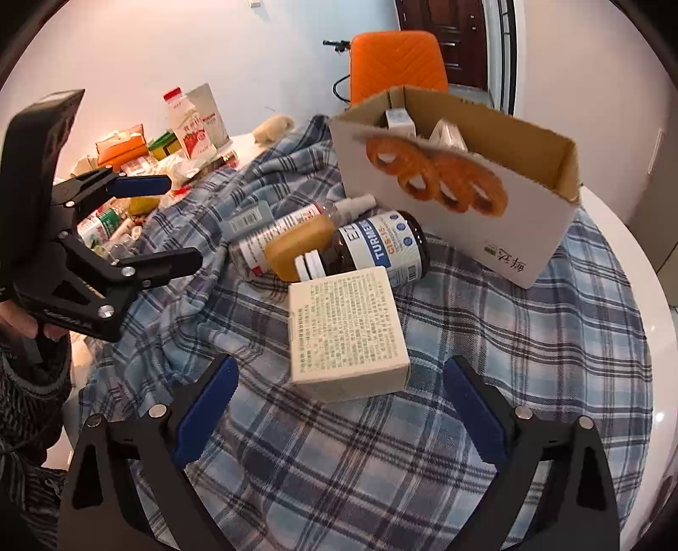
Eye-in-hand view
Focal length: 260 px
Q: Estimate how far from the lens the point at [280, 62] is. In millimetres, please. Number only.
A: 1014
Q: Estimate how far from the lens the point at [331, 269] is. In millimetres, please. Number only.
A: 171
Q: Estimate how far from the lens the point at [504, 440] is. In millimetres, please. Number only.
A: 55
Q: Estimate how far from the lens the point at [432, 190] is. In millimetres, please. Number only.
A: 181
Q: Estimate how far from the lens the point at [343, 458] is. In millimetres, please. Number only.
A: 137
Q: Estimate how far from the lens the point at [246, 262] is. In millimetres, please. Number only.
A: 211
